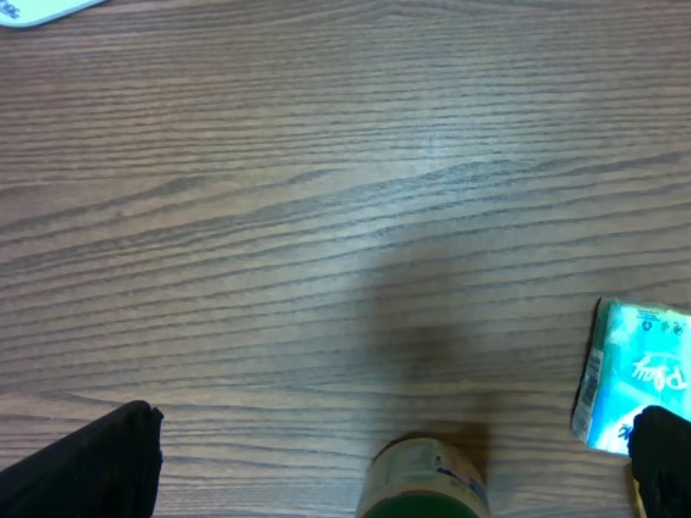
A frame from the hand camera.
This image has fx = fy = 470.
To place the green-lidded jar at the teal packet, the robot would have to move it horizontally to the right in the image.
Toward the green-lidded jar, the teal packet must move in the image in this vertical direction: down.
